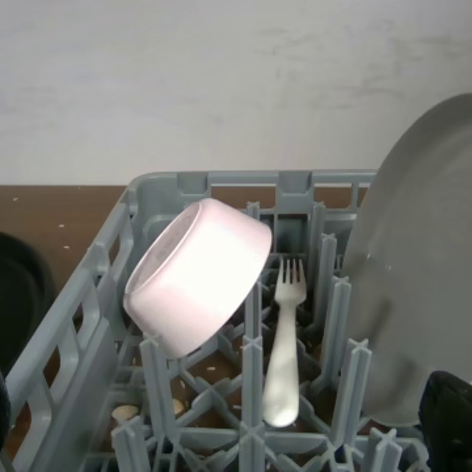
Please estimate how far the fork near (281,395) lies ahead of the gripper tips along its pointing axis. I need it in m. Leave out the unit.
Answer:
0.123
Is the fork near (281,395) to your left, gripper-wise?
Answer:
No.
